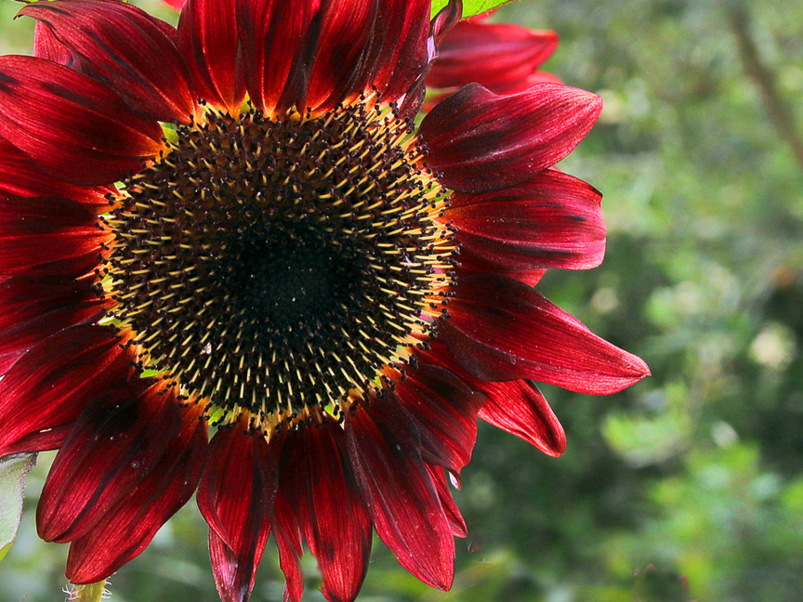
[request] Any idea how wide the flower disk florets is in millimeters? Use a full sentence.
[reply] The true width of the flower disk florets is 67 mm.
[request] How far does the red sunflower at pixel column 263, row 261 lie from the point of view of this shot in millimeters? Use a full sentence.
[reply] Relative to the camera, the red sunflower at pixel column 263, row 261 sits at a depth of 309 mm.
